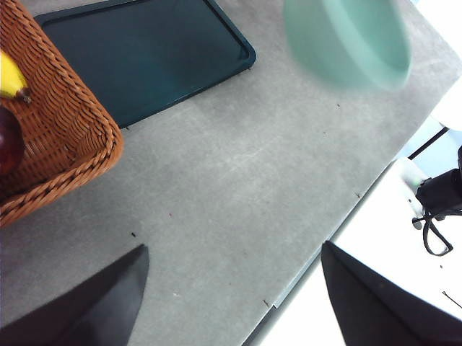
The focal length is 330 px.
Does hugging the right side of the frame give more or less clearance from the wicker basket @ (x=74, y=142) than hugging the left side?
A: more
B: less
A
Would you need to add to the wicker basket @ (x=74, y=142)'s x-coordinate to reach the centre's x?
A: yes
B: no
A
